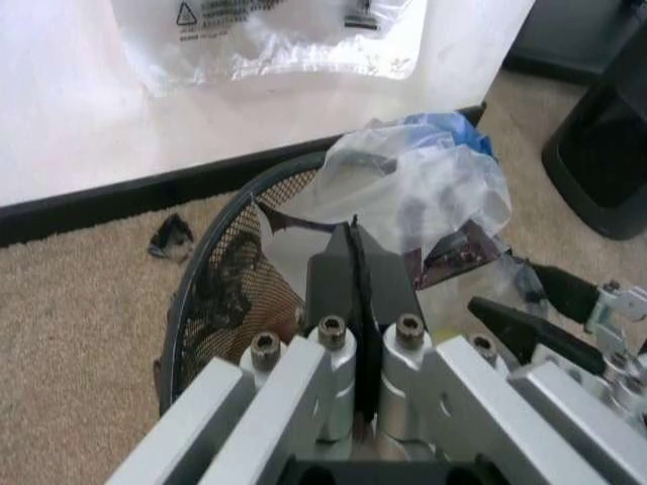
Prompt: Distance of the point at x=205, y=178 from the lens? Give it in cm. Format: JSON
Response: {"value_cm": 49.1}

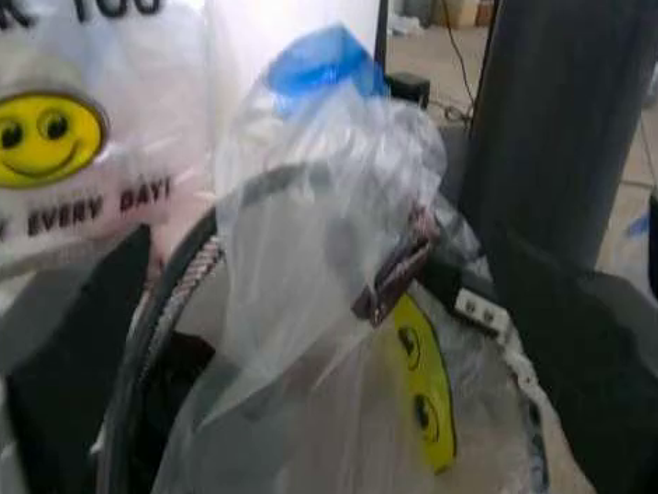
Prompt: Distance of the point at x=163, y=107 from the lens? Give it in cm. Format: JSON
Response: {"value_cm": 41.8}

